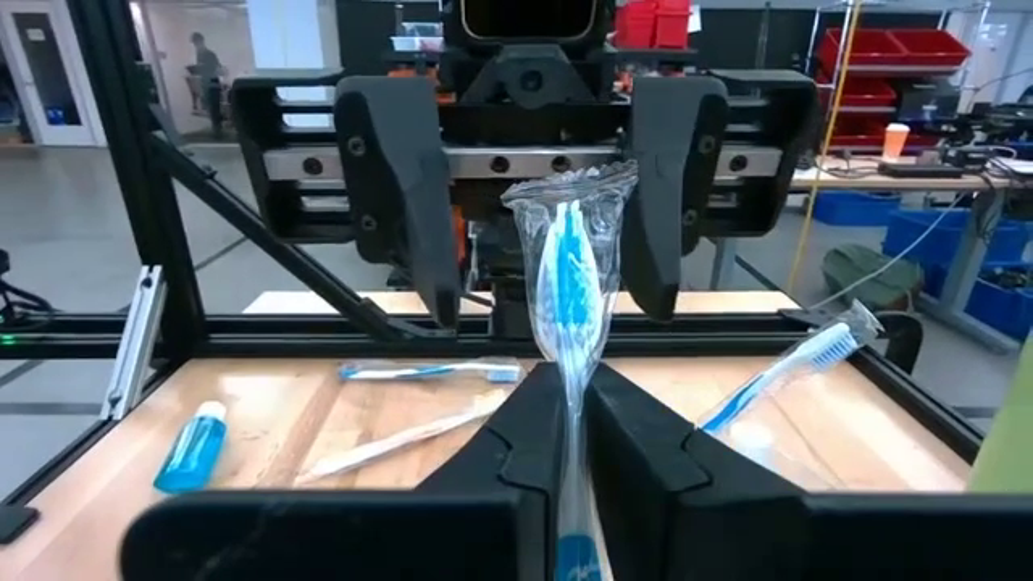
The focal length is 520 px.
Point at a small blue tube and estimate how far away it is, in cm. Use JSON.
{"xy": [188, 468], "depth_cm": 38.2}
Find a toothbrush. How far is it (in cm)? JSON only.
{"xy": [830, 346], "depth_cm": 29.3}
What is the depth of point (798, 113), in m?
0.170
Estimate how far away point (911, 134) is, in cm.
269.3
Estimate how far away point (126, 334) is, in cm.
49.2
